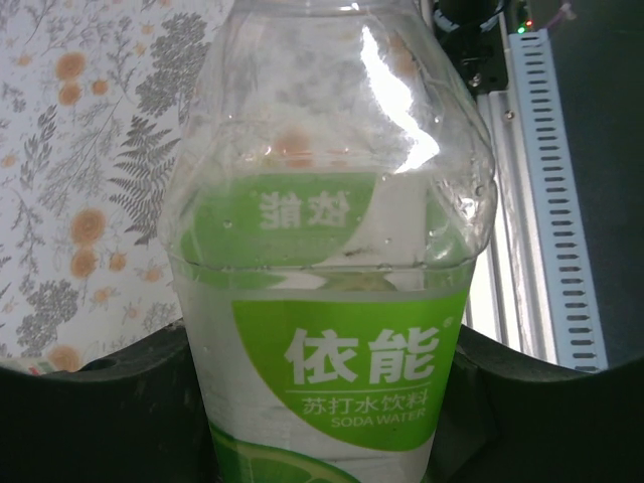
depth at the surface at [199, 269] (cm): 6.5
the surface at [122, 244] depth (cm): 41.7
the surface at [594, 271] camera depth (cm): 35.8
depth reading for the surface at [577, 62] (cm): 41.1
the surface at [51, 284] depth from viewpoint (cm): 41.5
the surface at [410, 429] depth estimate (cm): 7.5
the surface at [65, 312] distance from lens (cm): 40.5
